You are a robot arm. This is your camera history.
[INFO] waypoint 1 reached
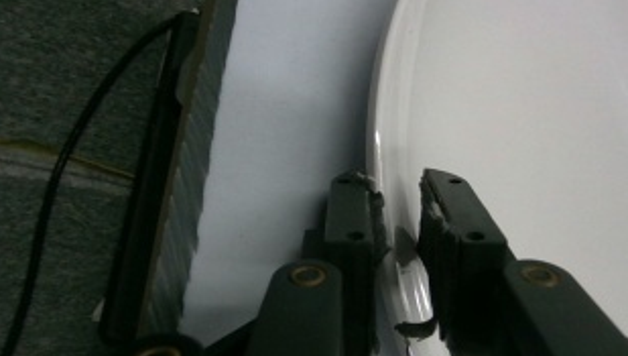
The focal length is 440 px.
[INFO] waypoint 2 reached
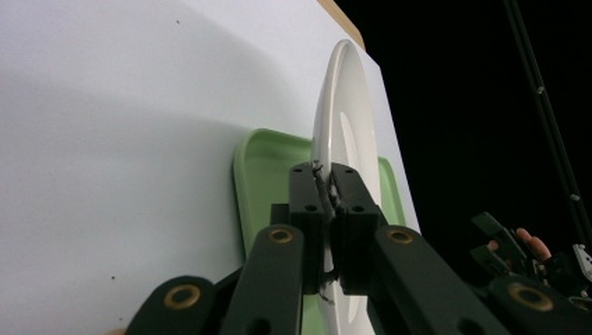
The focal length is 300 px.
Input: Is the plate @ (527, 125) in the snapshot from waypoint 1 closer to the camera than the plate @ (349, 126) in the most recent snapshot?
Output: Yes
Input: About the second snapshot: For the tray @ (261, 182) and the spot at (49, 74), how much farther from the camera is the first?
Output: 0.102 metres
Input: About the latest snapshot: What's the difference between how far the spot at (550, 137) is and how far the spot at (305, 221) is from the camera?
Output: 1.182 metres
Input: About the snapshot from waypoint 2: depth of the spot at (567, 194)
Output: 1.206 metres
